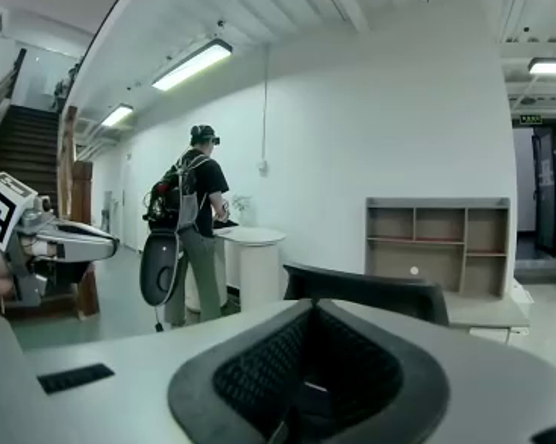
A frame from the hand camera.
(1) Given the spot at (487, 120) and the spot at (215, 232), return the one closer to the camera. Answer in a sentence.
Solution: Comparing the spot at (487, 120) with the spot at (215, 232), the nearer to the camera is the spot at (487, 120).
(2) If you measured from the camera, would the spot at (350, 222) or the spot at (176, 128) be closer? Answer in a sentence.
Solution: In this photo, of the spot at (350, 222) and the spot at (176, 128), the one closer to the camera is the spot at (350, 222).
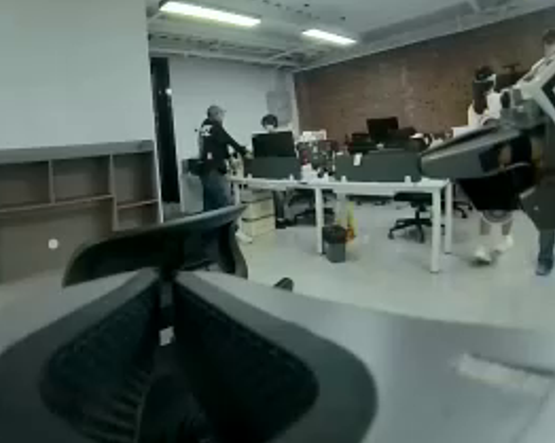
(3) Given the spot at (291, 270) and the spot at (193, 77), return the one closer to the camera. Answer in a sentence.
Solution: Comparing the spot at (291, 270) with the spot at (193, 77), the nearer to the camera is the spot at (291, 270).
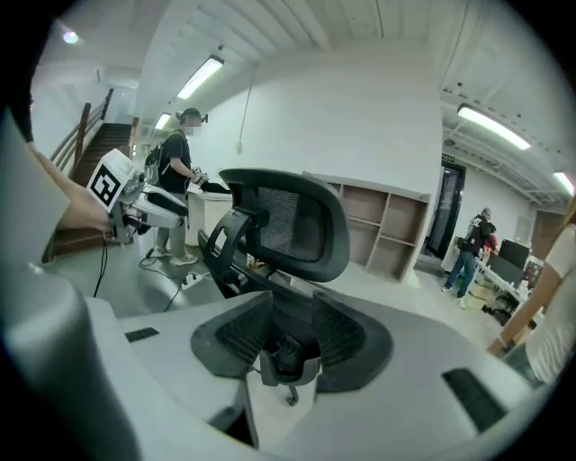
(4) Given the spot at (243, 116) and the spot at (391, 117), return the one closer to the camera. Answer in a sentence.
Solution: Comparing the spot at (243, 116) with the spot at (391, 117), the nearer to the camera is the spot at (391, 117).
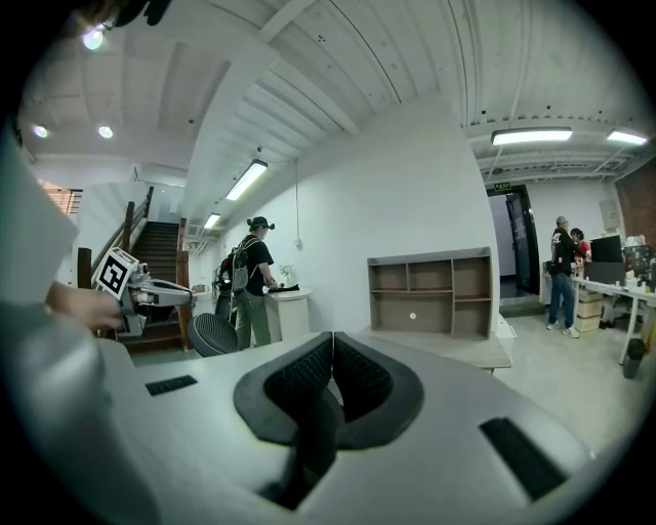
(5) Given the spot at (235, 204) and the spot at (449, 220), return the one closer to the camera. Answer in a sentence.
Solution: Comparing the spot at (235, 204) with the spot at (449, 220), the nearer to the camera is the spot at (449, 220).
